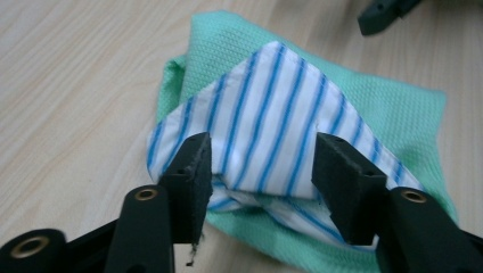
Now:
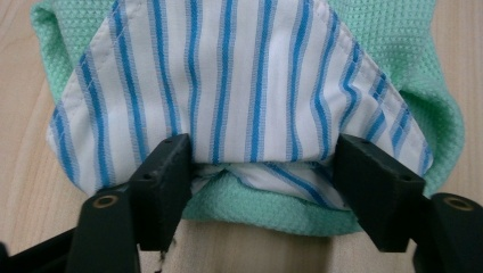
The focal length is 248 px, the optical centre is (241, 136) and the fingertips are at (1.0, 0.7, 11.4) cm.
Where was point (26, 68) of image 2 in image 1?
[143, 102]
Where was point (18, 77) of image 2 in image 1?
[136, 107]
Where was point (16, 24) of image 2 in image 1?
[143, 72]
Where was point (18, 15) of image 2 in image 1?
[147, 66]
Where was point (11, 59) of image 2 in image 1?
[134, 94]
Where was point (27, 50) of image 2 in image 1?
[147, 91]
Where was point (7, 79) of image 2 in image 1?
[128, 106]
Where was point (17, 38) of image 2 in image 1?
[142, 81]
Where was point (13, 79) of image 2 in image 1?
[132, 107]
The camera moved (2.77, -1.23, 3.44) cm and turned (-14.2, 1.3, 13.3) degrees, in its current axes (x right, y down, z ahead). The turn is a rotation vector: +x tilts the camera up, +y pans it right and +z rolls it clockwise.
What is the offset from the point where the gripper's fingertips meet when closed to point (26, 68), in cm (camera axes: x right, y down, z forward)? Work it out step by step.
In image 1: (143, 102)
Lens distortion: small
With the camera's turn undone = (143, 102) rotated by (14.2, -1.3, -13.3) degrees = (118, 62)
Shift in x = 118 - 26 = 92 px
Pixels from centre = 118 - 241 = -123 px
Depth = (focal length * move right - pixels from centre * move ahead) / shift = (248 * 2.77 - (-123) * 3.44) / 92 = (686.96 - (-423.12)) / 92 = 1110.08 / 92 = 12.1 cm
Right of the camera = (x - centre x) * depth / focal length = (26 - 241) * 12.1 / 248 = -10.5 cm
Down from the camera = (y - centre y) * depth / focal length = (68 - 136) * 12.1 / 248 = -3.3 cm
From the fingertips = (right, down, depth) - fingertips = (-10.5, -3.3, 12.1) - (1.0, 0.7, 11.4) = (-11.5, -4.0, 0.7) cm
Would the fingertips close on that exact spot? no
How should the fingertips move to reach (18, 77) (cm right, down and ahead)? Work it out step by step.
In image 1: (136, 107)
Lens distortion: small
With the camera's turn undone = (136, 107) rotated by (14.2, -1.3, -13.3) degrees = (112, 69)
Shift in x = 112 - 18 = 94 px
Pixels from centre = 112 - 241 = -129 px
Depth = (focal length * move right - pixels from centre * move ahead) / shift = (248 * 2.77 - (-129) * 3.44) / 94 = (686.96 - (-443.76)) / 94 = 1130.72 / 94 = 12.0 cm
Right of the camera = (x - centre x) * depth / focal length = (18 - 241) * 12.0 / 248 = -10.8 cm
Down from the camera = (y - centre y) * depth / focal length = (77 - 136) * 12.0 / 248 = -2.9 cm
From the fingertips = (right, down, depth) - fingertips = (-10.8, -2.9, 12.0) - (1.0, 0.7, 11.4) = (-11.8, -3.6, 0.6) cm
Would the fingertips close on that exact spot? no
